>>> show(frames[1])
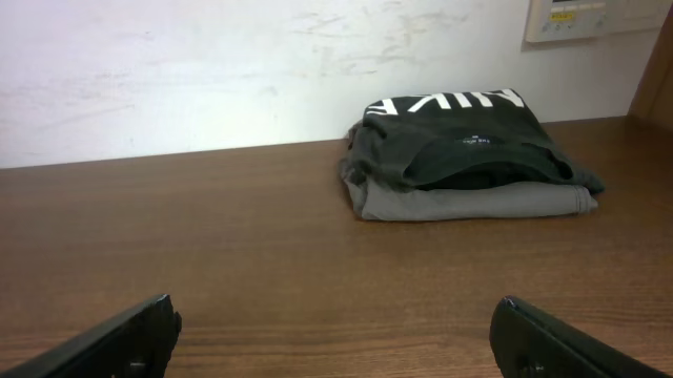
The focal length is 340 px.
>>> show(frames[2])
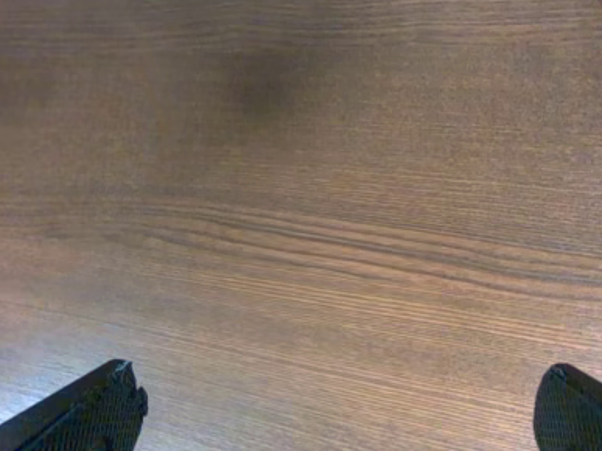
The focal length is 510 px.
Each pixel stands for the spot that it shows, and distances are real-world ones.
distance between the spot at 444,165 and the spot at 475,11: 115 millimetres.
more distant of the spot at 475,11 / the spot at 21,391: The spot at 21,391.
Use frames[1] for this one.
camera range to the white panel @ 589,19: 524 millimetres.
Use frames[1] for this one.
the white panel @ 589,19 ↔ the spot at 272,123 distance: 532 millimetres.
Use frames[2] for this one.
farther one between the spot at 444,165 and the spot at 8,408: The spot at 8,408.
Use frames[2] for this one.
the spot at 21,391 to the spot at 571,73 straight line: 492 millimetres.
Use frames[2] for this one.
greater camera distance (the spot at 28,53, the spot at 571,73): The spot at 28,53.
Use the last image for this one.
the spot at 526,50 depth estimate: 329 millimetres.
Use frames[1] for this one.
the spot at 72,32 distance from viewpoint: 517 millimetres.
